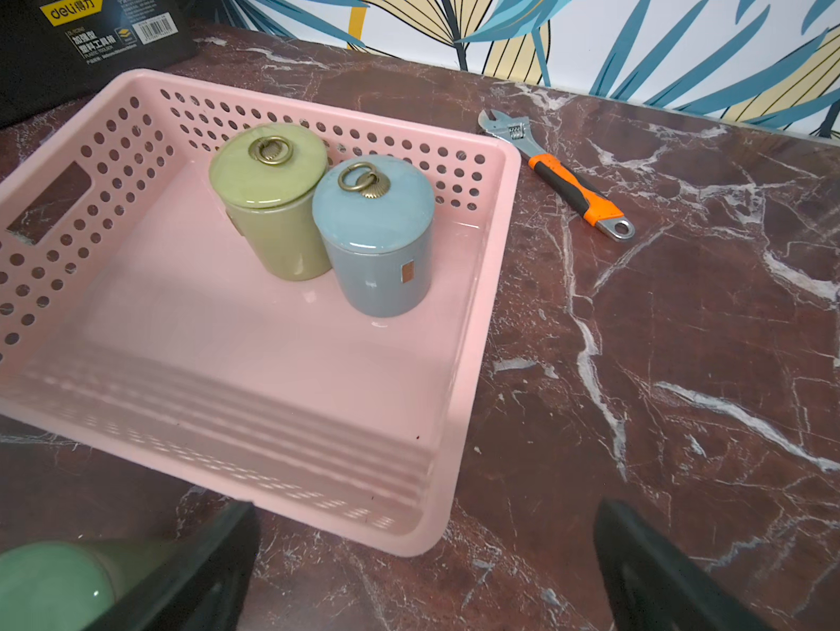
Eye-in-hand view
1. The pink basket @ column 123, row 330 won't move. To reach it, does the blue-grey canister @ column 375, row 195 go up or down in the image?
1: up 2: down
2
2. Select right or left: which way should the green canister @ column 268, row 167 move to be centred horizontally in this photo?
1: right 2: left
1
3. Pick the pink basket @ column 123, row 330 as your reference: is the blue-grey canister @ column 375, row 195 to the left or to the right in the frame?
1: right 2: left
1
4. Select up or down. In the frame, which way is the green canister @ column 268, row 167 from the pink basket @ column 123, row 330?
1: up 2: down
1
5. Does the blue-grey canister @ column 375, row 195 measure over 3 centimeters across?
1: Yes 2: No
1
